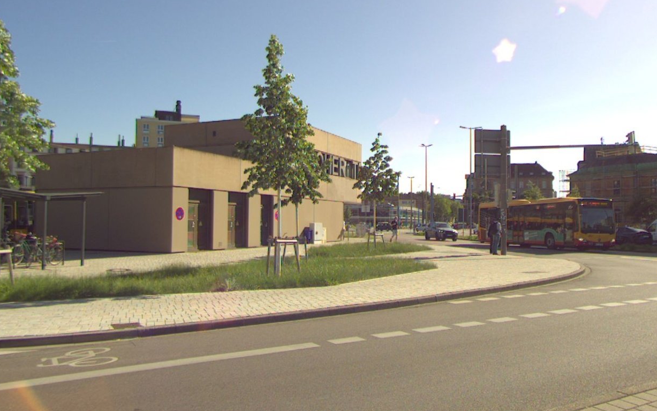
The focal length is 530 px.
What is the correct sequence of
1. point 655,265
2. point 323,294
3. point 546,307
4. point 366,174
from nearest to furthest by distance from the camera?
1. point 546,307
2. point 323,294
3. point 655,265
4. point 366,174

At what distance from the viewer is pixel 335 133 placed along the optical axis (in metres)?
39.1

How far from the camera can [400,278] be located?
494 inches

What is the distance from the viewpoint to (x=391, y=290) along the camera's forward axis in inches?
401

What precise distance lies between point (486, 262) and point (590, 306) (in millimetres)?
9424

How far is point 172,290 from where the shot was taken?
36.7 ft

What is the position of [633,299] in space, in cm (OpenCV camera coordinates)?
(546, 162, 932)

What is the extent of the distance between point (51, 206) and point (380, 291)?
22.1 m

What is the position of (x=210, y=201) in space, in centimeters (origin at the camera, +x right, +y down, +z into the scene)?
(-578, -20, 2595)

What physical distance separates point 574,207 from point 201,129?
23.0 m

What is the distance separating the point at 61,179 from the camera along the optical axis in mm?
26303

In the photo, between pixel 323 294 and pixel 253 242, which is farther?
pixel 253 242

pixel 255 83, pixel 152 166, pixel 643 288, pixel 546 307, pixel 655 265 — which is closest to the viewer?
pixel 546 307

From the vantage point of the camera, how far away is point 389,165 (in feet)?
85.7

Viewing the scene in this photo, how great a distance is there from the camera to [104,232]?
82.0 ft

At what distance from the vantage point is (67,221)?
26.1 metres

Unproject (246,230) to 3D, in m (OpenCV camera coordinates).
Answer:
(-4.43, 1.27, 28.55)

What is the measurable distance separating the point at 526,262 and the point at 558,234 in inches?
600

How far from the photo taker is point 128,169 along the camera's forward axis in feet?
80.0

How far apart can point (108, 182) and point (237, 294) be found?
17.3 meters

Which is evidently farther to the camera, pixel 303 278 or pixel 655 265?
pixel 655 265

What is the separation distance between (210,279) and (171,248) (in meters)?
12.4

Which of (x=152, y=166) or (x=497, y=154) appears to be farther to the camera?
(x=497, y=154)
